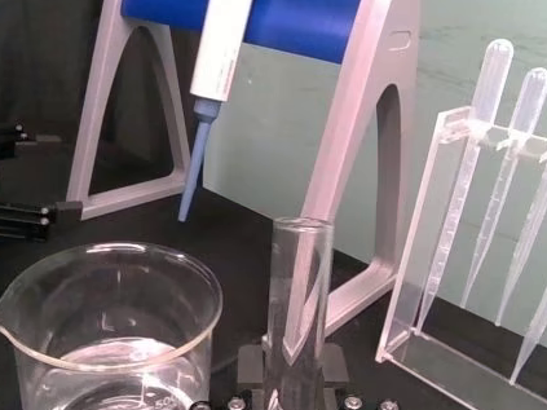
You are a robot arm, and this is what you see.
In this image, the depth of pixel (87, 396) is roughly 19.5 cm.
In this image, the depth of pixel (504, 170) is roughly 30.7 cm.
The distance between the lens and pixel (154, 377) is 20.3 cm.
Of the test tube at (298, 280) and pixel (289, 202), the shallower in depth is the test tube at (298, 280).
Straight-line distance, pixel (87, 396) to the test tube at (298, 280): 11.0 cm.
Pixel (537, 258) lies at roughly 69.5 cm from the camera.
